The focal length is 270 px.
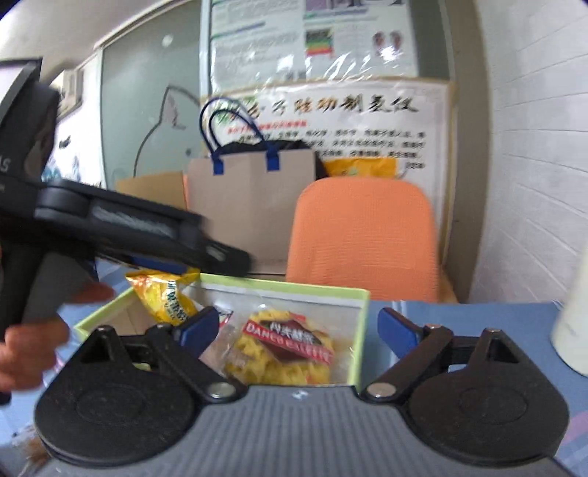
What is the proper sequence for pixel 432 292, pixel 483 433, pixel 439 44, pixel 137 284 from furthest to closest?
1. pixel 439 44
2. pixel 432 292
3. pixel 137 284
4. pixel 483 433

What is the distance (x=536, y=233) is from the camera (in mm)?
490

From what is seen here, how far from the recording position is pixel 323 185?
669mm

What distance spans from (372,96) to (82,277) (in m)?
0.95

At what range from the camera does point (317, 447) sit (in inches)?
1.55

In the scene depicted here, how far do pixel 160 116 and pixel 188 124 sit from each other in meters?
0.19

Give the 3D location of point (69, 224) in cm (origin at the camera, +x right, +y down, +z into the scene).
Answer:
(-10.2, -0.9, 8.7)

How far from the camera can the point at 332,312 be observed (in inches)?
11.45

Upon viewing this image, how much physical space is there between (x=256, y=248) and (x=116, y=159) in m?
1.14

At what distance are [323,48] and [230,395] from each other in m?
1.05

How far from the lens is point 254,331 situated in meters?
0.23

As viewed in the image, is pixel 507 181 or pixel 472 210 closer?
pixel 507 181

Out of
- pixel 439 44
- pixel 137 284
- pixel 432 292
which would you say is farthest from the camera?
pixel 439 44

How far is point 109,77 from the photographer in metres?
1.08

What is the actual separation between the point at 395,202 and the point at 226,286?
46.5 cm

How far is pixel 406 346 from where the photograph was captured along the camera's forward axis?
10.1 centimetres

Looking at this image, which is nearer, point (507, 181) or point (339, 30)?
point (507, 181)

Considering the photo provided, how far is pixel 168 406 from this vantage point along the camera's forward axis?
0.151 ft

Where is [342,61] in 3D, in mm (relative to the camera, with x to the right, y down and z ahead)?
(135, -643, 800)

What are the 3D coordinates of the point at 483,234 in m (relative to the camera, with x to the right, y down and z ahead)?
(0.665, -0.040, 0.862)

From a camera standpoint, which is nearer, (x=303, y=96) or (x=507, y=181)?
(x=507, y=181)

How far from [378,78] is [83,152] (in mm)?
1833

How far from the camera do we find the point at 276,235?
82.5cm
